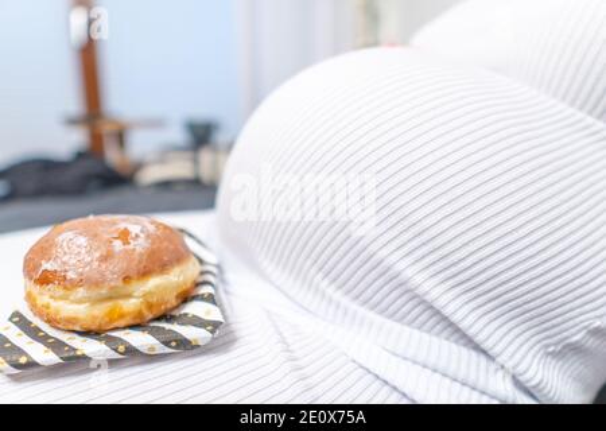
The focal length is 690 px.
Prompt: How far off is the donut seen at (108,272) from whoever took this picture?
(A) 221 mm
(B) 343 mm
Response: (B)

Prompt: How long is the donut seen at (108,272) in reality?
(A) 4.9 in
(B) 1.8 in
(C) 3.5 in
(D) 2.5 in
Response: (C)

